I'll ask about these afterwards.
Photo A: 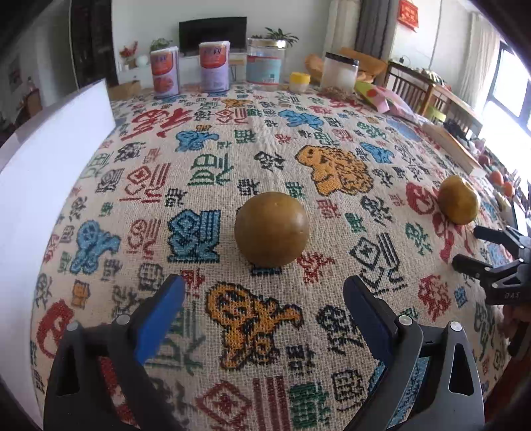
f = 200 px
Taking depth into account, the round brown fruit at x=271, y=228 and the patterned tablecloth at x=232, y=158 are 13 centimeters apart.
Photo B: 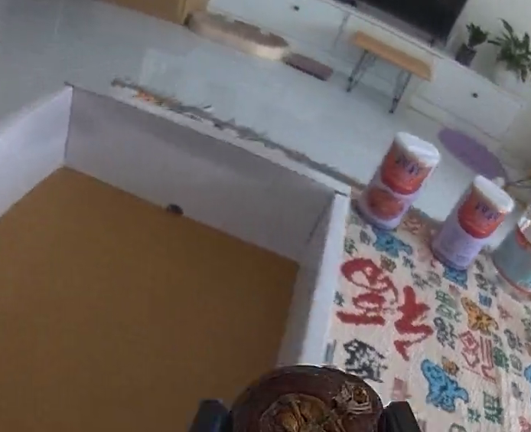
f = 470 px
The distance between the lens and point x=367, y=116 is 245 centimeters.
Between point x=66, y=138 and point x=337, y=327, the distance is 34 centimeters.
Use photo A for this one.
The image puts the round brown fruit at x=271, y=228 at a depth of 11 centimeters.
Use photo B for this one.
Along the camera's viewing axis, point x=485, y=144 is 283 centimeters out.
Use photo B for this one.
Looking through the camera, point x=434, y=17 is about 263 centimeters away.
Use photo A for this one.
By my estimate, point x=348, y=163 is 23 centimeters from the camera.
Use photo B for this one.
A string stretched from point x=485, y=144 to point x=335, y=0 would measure 133 centimeters.
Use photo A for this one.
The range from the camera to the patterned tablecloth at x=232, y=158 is 22 centimeters.
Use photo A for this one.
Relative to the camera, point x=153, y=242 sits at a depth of 14 centimeters.
